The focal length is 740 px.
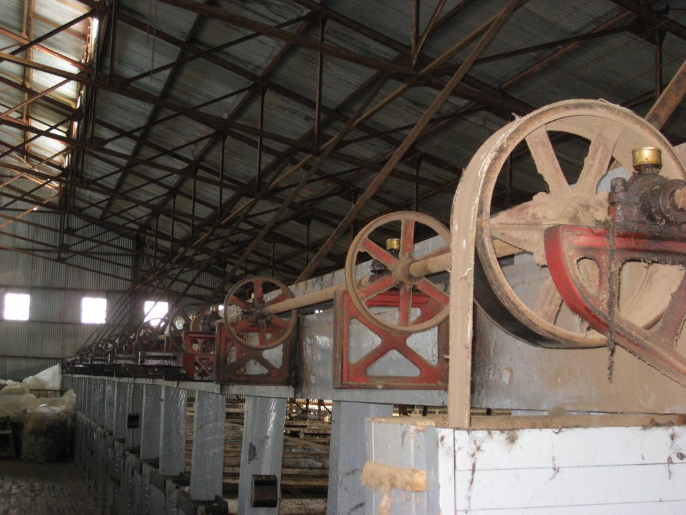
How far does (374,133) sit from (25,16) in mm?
7660

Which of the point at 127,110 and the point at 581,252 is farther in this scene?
the point at 127,110

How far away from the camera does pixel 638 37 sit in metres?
8.53

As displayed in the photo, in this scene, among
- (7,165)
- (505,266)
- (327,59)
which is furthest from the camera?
(7,165)

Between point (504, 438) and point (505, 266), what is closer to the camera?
point (504, 438)

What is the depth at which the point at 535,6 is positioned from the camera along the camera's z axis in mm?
8578

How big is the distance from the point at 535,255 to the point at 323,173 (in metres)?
13.9

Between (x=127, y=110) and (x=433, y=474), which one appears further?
(x=127, y=110)

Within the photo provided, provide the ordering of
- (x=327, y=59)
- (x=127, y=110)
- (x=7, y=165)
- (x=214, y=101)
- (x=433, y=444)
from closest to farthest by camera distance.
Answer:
(x=433, y=444), (x=327, y=59), (x=214, y=101), (x=127, y=110), (x=7, y=165)

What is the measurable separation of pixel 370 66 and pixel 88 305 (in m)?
24.7

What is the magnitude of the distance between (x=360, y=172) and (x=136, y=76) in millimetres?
5070

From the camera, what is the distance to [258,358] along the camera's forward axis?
7488 millimetres

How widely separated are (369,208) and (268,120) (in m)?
3.97

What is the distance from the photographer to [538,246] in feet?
6.84

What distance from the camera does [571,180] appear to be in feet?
40.1

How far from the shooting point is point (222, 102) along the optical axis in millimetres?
14195

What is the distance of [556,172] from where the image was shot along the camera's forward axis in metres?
2.20

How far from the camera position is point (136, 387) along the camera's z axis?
16.2 m

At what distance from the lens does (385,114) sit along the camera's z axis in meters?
12.3

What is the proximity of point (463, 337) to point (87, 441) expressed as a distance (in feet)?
66.2

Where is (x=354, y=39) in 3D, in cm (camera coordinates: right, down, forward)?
(16, -310, 1059)

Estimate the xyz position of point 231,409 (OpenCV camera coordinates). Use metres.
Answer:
(-2.77, 3.77, 18.44)

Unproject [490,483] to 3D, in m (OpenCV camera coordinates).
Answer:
(0.32, 0.49, 1.63)
